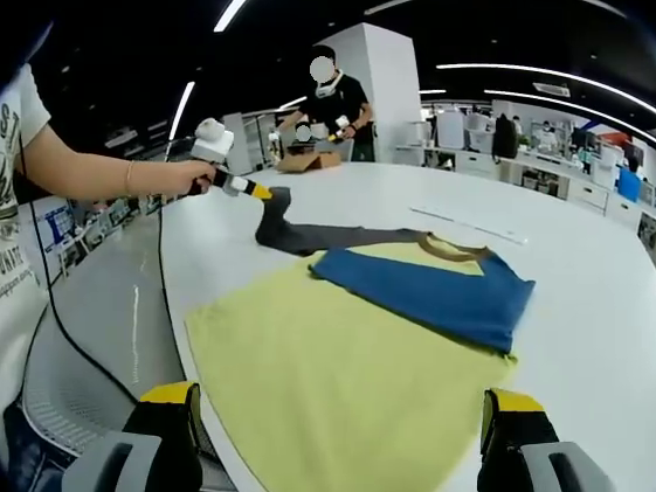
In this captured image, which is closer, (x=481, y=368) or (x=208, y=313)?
(x=481, y=368)

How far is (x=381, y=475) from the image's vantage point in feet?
0.39

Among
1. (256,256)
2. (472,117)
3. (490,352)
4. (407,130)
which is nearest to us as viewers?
(490,352)

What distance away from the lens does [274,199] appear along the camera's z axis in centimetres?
46.3

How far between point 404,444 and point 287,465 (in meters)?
0.09

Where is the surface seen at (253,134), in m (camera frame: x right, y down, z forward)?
(-1.766, -2.662, 5.283)

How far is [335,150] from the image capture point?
1623 millimetres

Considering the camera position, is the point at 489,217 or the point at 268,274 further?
the point at 489,217

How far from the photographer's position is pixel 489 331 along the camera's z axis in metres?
0.22

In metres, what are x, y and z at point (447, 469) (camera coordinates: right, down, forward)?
(0.085, 0.157, 0.107)

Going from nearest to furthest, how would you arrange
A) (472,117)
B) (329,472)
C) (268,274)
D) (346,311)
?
(329,472) < (346,311) < (268,274) < (472,117)

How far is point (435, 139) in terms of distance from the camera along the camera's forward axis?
90.89 inches

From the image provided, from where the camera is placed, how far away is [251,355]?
248mm

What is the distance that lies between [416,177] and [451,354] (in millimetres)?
860

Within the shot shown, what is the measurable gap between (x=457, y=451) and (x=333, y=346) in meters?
0.16

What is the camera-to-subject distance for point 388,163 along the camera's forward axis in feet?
9.38

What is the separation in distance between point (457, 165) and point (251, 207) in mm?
2095

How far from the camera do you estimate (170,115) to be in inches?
158.04

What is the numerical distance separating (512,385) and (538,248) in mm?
339

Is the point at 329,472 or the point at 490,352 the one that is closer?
the point at 329,472

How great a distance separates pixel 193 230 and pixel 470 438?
85.0cm

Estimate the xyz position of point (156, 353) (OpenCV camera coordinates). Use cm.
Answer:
(-25.1, 14.5, 26.9)

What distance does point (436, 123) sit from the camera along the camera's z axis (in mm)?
2181
